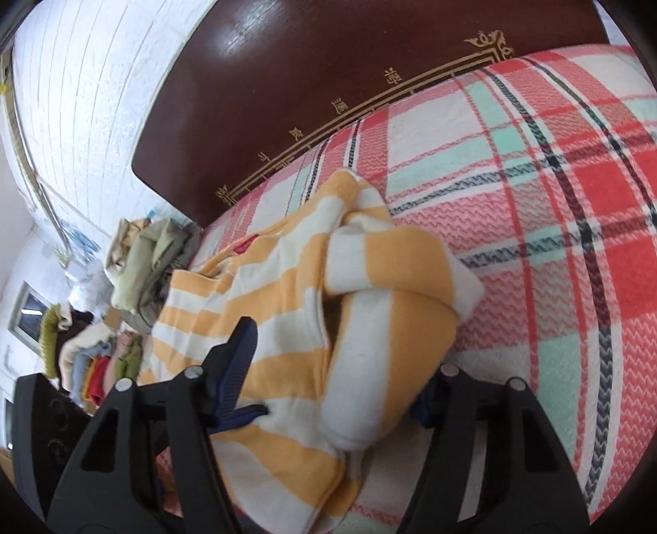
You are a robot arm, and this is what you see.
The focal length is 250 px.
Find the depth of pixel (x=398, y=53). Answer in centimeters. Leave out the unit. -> 18.5
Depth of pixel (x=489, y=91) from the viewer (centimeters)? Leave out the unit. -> 12.8
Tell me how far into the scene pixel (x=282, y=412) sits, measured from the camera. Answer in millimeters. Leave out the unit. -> 116
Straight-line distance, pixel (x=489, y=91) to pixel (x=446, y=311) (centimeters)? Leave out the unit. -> 17.7
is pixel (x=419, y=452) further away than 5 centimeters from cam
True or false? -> True.
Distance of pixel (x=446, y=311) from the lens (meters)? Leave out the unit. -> 0.075
